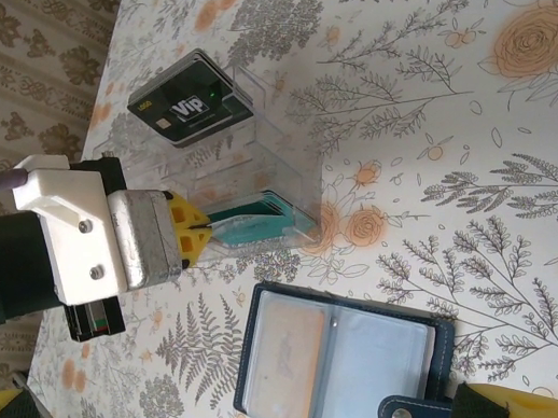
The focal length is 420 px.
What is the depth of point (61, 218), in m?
0.169
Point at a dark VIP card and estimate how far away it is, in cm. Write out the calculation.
Location: (189, 101)
Edges: (166, 71), (209, 134)
Size in the image = √((209 − 166)² + (134 − 71)²) = 76 px
Actual size ≈ 5.6 cm
Distance = focal length × actual size ÷ size in the image = 420 × 5.6 ÷ 76 = 30.9 cm
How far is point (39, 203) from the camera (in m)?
0.161
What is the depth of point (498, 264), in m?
0.228
